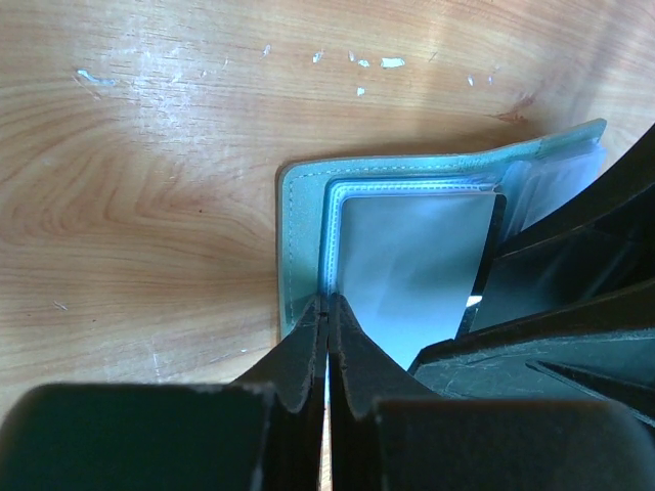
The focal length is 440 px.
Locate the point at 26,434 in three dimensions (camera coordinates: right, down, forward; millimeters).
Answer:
(-21, 13, 31)

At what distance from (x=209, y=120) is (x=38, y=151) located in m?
0.036

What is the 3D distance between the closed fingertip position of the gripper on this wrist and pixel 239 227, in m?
0.043

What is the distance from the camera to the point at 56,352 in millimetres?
107

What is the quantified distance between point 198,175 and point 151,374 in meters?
0.060

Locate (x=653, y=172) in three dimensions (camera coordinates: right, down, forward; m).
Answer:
(0.108, -0.024, 0.144)

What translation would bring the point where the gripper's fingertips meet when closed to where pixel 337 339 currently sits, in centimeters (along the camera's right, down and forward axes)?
(0.2, 0.3, -4.7)

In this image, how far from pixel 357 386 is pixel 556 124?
17.4 cm

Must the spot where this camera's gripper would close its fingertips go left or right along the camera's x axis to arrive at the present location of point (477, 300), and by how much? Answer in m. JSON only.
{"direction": "right", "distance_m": 0.057}

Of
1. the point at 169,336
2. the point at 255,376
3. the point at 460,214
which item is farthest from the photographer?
the point at 460,214

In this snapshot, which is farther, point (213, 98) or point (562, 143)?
point (562, 143)

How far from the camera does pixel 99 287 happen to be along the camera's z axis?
0.106 metres

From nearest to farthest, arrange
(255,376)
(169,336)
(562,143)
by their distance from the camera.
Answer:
1. (255,376)
2. (169,336)
3. (562,143)

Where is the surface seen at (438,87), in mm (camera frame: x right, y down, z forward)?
(36, -51, 144)

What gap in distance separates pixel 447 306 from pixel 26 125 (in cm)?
13.9

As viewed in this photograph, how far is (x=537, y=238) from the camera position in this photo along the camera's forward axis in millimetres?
154

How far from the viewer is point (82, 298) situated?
0.343ft

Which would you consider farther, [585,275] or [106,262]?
[585,275]

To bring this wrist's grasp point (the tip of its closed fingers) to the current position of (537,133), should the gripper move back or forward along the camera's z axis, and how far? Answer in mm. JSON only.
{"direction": "forward", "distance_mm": 42}

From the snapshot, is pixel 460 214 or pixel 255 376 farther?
pixel 460 214

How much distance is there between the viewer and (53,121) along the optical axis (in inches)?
3.39

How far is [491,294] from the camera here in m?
0.165

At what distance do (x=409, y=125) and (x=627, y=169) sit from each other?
3.12 inches

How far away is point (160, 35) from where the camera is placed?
9.0 cm

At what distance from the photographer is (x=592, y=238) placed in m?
0.151

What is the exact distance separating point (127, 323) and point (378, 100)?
0.094 m

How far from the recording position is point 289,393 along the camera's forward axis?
0.236ft
